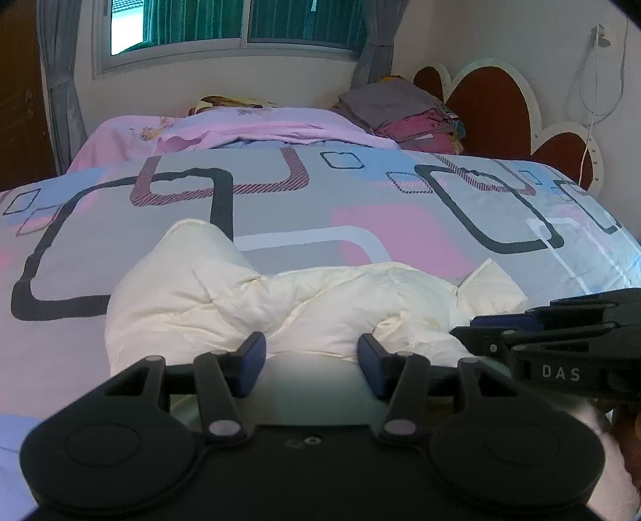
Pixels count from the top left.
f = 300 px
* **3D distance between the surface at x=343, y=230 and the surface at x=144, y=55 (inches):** 64.0
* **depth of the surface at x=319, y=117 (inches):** 27.8
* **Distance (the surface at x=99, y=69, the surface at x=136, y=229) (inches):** 62.0
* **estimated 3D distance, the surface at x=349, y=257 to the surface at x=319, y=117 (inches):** 22.3
